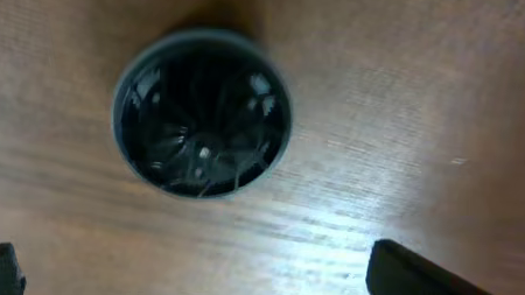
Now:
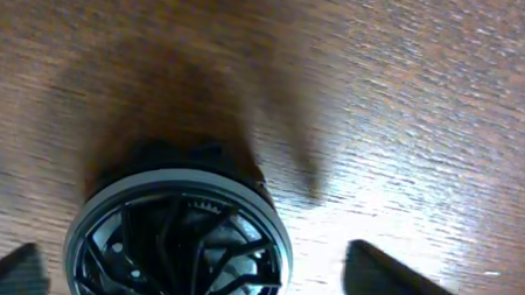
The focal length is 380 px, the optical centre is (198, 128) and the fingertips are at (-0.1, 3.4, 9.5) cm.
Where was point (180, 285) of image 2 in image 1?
[206, 118]
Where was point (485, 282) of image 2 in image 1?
[452, 170]
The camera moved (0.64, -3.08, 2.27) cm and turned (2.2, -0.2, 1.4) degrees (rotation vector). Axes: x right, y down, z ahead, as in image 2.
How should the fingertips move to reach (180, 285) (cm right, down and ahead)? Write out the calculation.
Match in image 1: (206, 118)
Lens distortion: small
Corrected for the turn = (206, 118) rotated by (-2.2, 0.2, -1.4) degrees = (207, 132)
Parallax in y = 132 - 285 = -153 px
Pixels from centre = 132 - 128 = 4 px
Depth = (focal length × move down - pixels from centre × move ahead) / parallax = (380 × (-3.08) - 4 × 2.27) / (-153) = (-1170.4 - 9.08) / (-153) = -1179.48 / (-153) = 7.7 cm
Right of the camera = (x - centre x) × depth / focal length = (180 - 198) × 7.7 / 380 = -0.4 cm
Down from the camera = (y - centre y) × depth / focal length = (285 - 128) × 7.7 / 380 = 3.2 cm
Offset = (right, down, depth) - fingertips = (-0.4, 3.2, 7.7) - (-0.1, 3.4, 9.5) = (-0.3, -0.2, -1.8) cm
Between the fingers? yes
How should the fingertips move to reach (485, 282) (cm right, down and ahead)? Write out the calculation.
Match in image 1: (452, 170)
Lens distortion: small
Corrected for the turn = (452, 170) rotated by (-2.2, 0.2, -1.4) degrees = (456, 179)
Parallax in y = 179 - 282 = -103 px
Pixels from centre = 179 - 128 = 51 px
Depth = (focal length × move down - pixels from centre × move ahead) / parallax = (380 × (-3.08) - 51 × 2.27) / (-103) = (-1170.4 - 115.77) / (-103) = -1286.17 / (-103) = 12.5 cm
Right of the camera ≈ 9.6 cm
Down from the camera ≈ 5.2 cm
Offset = (right, down, depth) - fingertips = (9.6, 5.2, 12.5) - (-0.1, 3.4, 9.5) = (9.7, 1.8, 3.0) cm
Between the fingers? no
